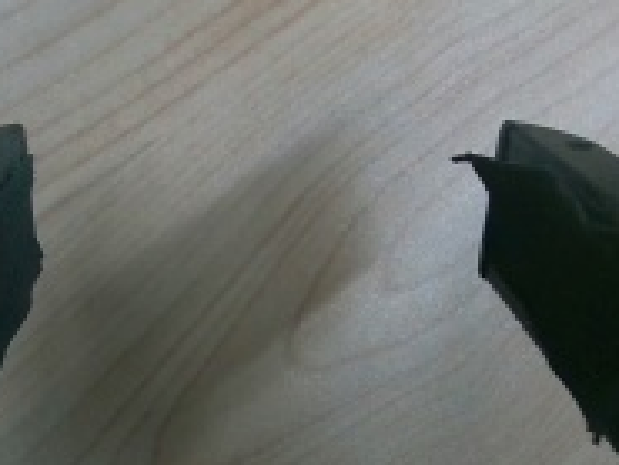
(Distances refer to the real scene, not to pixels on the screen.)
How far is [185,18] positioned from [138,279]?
4.5cm

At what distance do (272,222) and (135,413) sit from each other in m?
0.040

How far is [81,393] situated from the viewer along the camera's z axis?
0.119 metres

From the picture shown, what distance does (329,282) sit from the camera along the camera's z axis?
12.9 centimetres

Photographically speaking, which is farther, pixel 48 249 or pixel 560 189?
pixel 48 249

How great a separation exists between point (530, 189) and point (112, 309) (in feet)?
0.223

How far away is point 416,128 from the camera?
132mm

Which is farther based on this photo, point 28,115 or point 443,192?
point 443,192

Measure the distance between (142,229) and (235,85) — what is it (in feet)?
0.096

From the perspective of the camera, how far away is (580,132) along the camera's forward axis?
0.141 meters

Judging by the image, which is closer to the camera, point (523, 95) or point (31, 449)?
point (31, 449)

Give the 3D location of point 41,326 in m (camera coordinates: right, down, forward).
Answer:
(-0.044, 0.016, 0.117)

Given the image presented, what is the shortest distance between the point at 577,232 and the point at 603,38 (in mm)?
72

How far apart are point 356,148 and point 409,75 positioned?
0.017 m

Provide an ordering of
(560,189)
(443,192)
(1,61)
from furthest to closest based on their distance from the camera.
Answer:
(443,192) > (1,61) > (560,189)

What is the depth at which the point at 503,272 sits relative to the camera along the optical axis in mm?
100

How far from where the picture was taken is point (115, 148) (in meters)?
0.118

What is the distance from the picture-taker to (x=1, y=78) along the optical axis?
11.3cm

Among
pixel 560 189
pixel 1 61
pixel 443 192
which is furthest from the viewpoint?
pixel 443 192

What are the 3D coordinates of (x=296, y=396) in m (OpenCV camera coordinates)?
(-0.003, 0.028, 0.129)

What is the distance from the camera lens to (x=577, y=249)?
0.279ft

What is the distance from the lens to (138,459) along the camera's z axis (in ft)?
0.400

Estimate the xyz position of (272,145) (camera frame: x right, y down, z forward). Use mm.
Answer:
(-7, -15, 125)
